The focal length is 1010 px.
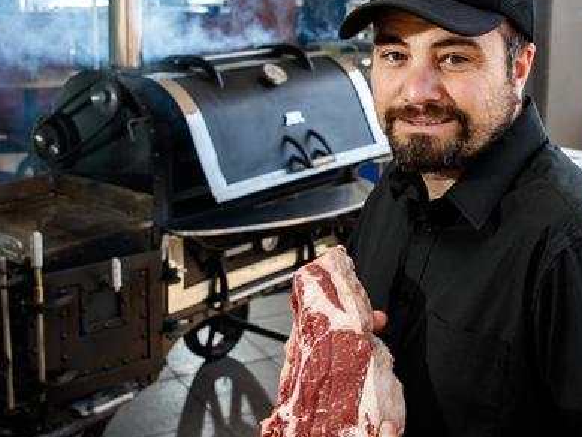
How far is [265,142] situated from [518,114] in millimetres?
2989

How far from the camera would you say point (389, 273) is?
7.57ft

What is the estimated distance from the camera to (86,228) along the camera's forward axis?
4664mm

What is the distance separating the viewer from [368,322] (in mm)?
2221

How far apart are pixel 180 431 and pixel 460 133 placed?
12.9 feet

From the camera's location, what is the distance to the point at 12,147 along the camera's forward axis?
830cm

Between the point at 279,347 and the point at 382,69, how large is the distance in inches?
189

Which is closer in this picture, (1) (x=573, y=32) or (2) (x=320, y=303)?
(2) (x=320, y=303)

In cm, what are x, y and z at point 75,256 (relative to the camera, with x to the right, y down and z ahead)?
(-93, 17, 439)

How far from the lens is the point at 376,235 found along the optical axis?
8.01ft

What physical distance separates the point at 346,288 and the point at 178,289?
8.92 feet

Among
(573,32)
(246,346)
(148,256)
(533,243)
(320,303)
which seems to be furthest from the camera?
(573,32)

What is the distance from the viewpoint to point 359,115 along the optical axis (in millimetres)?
5712

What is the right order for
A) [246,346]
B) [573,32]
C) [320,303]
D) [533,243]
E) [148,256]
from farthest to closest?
[573,32], [246,346], [148,256], [320,303], [533,243]

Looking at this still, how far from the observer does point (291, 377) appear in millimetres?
2412

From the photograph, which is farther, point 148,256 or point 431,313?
point 148,256

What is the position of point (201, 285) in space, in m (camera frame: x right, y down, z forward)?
(-0.45, 0.33, 5.07)

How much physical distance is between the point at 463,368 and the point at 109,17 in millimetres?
4062

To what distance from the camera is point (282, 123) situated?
5.21 metres

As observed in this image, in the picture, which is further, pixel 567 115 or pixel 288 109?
pixel 567 115

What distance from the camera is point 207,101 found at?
16.0ft

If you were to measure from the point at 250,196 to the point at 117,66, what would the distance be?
108cm

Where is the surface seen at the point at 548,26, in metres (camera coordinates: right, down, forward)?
(2.05, -1.54, 8.04)
